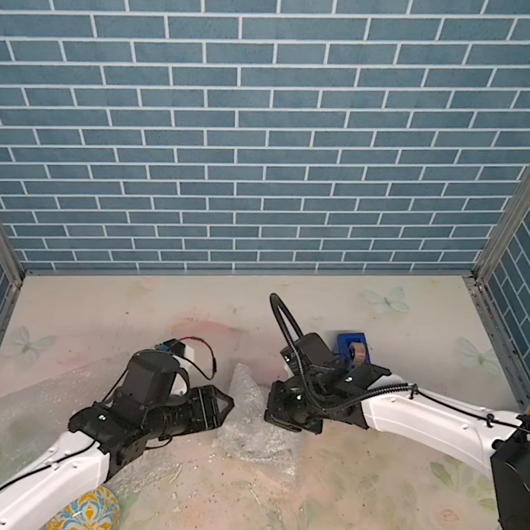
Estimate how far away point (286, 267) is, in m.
1.26
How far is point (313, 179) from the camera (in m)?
1.06
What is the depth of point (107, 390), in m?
1.01
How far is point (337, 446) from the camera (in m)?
0.95
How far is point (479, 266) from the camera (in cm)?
126.2
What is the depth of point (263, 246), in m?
1.21
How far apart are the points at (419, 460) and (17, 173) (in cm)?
101.1
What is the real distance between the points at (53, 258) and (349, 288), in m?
0.75
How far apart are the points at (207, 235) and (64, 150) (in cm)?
36.6
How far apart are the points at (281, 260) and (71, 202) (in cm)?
52.3
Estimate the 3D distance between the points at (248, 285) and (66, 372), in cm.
47.5
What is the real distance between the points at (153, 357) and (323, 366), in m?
0.24
